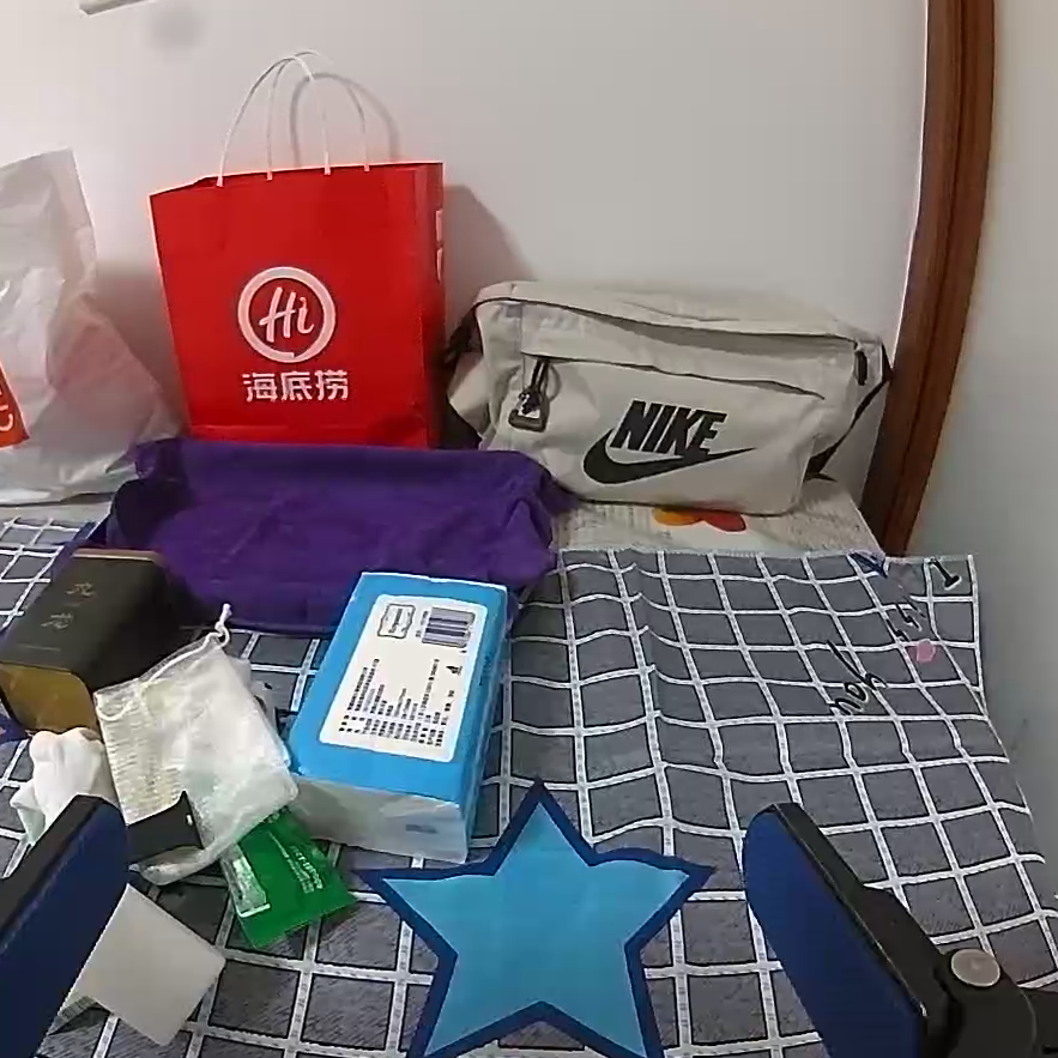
From the camera's angle, does the white sponge block at [156, 963] head right if it's pushed at the blue tissue pack?
=> yes
On a slide of this picture viewed from its reverse side, which way from the blue star is the white sock at [62, 766], right or left?
=> right
Would it be a mistake to describe the white sock at [62, 766] as being to the left of the blue tissue pack in this photo?
=> no
